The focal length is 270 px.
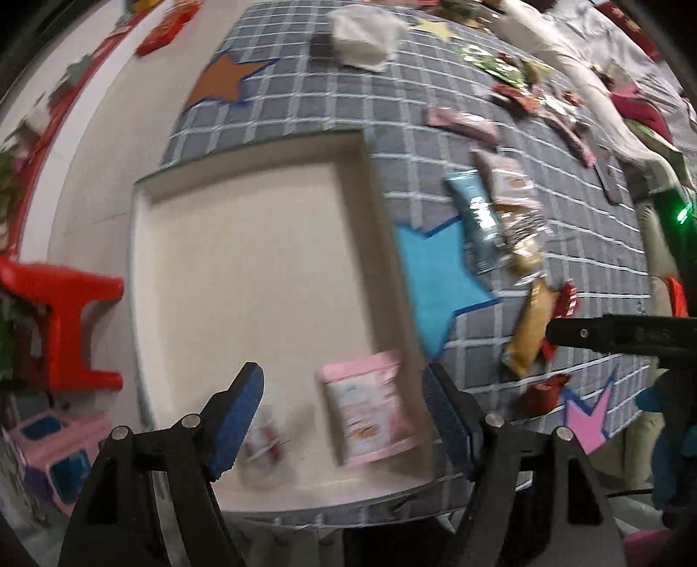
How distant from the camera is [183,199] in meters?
0.206

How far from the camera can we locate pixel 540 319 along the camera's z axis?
0.208 metres

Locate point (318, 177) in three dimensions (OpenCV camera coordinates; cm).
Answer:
(-2.1, -10.5, 21.8)

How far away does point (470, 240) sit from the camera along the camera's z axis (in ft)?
0.736

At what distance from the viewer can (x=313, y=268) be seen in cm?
20.8

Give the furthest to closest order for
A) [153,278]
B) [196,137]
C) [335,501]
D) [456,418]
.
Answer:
1. [196,137]
2. [153,278]
3. [335,501]
4. [456,418]

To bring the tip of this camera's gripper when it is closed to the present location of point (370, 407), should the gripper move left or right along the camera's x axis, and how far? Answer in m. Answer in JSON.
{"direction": "right", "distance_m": 0.021}

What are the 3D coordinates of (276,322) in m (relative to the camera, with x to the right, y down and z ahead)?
(-0.050, 0.020, 0.201)

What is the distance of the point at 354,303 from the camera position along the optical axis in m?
0.207

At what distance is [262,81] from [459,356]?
363 millimetres

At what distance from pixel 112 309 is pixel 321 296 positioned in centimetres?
96.4

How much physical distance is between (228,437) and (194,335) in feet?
0.482

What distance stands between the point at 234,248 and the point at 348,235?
3.70 inches

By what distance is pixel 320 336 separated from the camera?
7.96 inches

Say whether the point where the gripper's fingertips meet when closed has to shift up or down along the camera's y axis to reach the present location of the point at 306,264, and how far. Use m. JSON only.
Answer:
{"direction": "up", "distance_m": 0.061}

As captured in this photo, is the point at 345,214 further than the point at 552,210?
No

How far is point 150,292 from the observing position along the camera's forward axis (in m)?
0.192

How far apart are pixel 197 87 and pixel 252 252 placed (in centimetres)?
25.7

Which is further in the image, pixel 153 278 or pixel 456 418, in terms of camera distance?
pixel 153 278

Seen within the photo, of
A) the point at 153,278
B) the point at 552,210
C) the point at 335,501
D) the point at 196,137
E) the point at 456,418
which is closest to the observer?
the point at 456,418

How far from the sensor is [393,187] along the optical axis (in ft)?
0.737

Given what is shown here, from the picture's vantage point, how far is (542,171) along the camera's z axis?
245mm

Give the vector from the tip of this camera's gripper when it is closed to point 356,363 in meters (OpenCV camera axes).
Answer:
(0.011, 0.015, 0.065)

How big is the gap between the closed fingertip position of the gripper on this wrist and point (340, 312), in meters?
0.079

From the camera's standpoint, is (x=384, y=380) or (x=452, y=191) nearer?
(x=384, y=380)

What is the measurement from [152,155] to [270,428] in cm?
114.6

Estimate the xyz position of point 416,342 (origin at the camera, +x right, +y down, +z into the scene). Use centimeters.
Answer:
(5.1, 3.1, 17.9)
